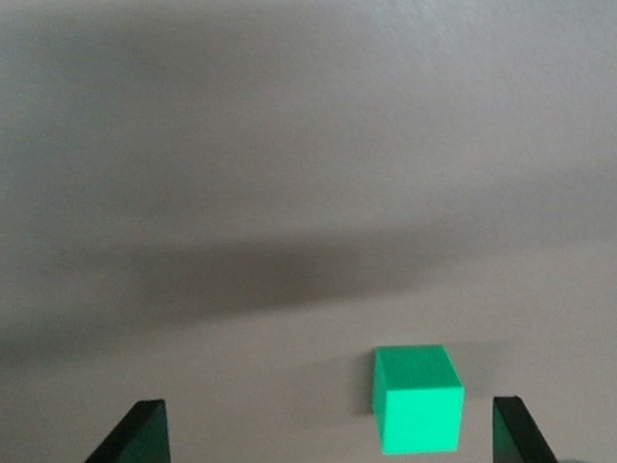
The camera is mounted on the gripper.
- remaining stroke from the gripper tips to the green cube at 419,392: 7.3 centimeters
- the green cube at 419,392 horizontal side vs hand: Right
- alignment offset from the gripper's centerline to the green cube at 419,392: Right 3.4 centimeters / down 3.0 centimeters
